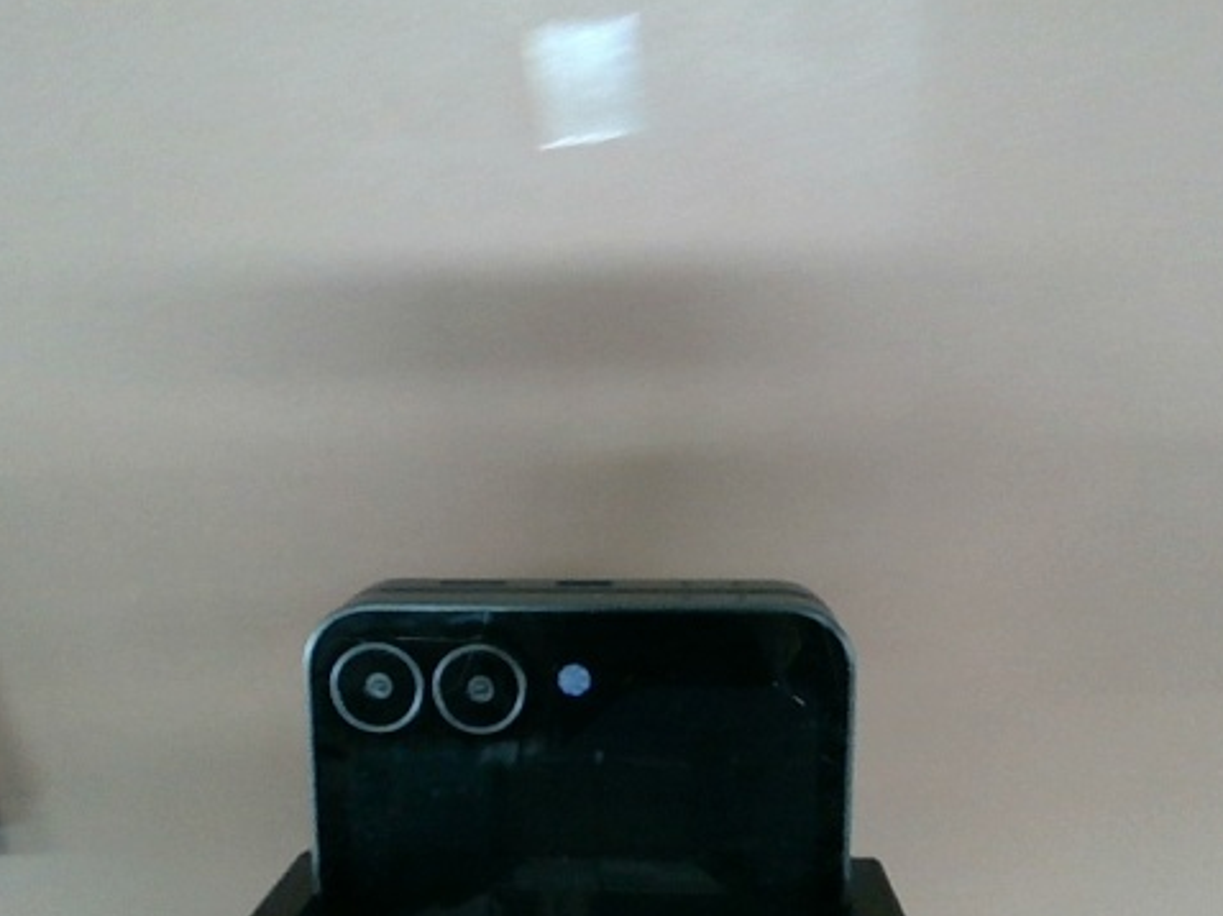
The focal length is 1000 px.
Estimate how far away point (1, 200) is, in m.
0.269
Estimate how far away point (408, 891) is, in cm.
13.2
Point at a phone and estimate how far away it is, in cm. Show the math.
Pixel: (584, 776)
Endpoints: (318, 850), (848, 850)
Size in pixels = 848 - 318 = 530 px
Physical size: about 7.1 cm
Depth = focal length * physical size / size in pixels = 1000 * 7.1 / 530 = 13.4 cm
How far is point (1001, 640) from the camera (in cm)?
32.8
